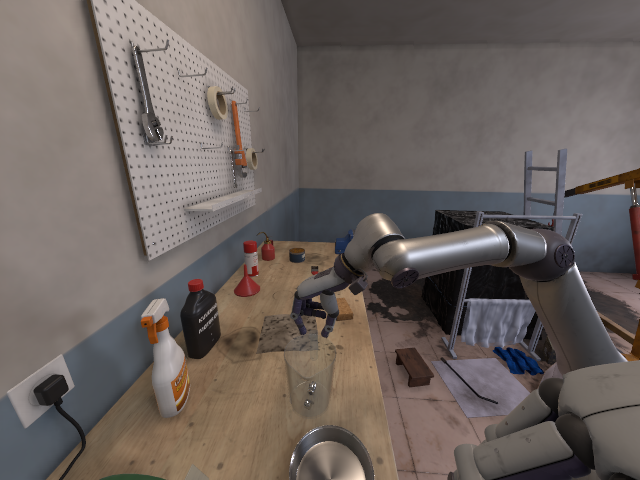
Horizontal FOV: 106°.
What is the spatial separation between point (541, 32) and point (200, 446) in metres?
4.123

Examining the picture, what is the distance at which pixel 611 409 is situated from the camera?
10.2cm

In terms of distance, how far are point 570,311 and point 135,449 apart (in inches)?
34.14

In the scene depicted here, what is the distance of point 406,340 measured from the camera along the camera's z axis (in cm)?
209.6

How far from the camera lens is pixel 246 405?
1.919 feet

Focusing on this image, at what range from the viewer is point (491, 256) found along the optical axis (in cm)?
40.0

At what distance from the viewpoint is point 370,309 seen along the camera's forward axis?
253.4 centimetres

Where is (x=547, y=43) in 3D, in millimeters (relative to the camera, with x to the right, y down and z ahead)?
(2542, -2196, 2720)

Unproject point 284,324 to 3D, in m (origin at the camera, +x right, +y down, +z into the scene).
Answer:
(-0.127, 0.303, 0.874)

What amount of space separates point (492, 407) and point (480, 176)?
2.714m

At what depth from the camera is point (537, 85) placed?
112.05 inches

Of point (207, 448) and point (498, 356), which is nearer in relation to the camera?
point (207, 448)

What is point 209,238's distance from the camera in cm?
101.0

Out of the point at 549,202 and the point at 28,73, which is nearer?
the point at 28,73

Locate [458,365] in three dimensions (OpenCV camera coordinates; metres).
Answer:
(1.046, 0.948, 1.839)

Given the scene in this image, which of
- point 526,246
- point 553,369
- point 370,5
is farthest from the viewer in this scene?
point 370,5

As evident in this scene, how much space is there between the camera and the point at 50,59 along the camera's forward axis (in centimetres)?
43.5

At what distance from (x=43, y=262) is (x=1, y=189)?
0.132 m

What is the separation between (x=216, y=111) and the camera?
917 millimetres

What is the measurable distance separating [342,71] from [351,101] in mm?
344

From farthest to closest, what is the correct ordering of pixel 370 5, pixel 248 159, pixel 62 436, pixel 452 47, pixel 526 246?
pixel 452 47
pixel 370 5
pixel 248 159
pixel 62 436
pixel 526 246

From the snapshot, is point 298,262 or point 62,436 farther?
point 298,262

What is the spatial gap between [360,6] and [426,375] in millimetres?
3009
